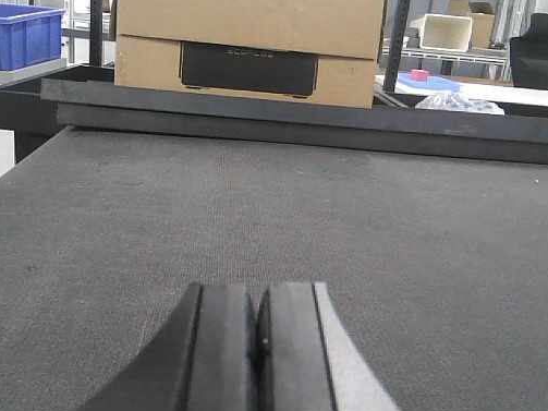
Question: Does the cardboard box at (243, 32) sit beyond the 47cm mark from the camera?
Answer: yes

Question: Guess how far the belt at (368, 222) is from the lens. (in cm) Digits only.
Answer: 63.2

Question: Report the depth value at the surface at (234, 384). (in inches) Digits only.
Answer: 3.3

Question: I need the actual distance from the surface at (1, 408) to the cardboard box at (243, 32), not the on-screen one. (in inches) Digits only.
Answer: 28.2

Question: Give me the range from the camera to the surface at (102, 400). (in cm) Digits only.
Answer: 7.7

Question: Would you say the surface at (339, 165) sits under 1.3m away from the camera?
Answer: yes

